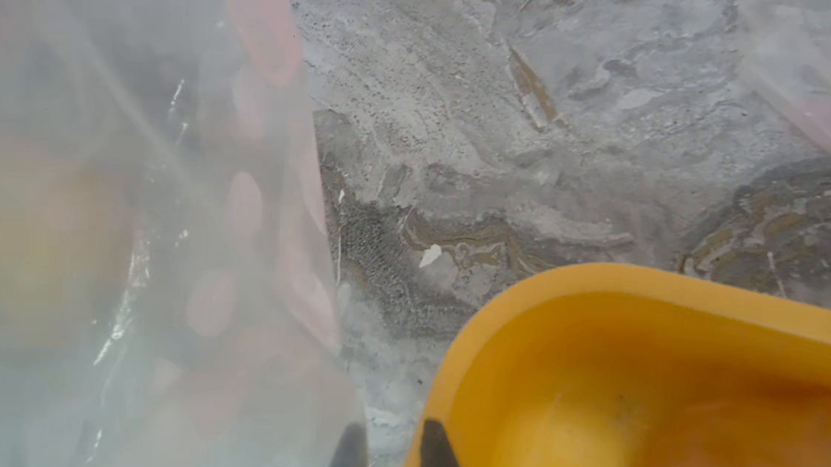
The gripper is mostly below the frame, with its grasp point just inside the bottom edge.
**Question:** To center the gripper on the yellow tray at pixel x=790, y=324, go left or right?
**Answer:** Right.

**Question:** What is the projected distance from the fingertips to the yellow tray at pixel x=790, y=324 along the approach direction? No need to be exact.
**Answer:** Approximately 1 in.

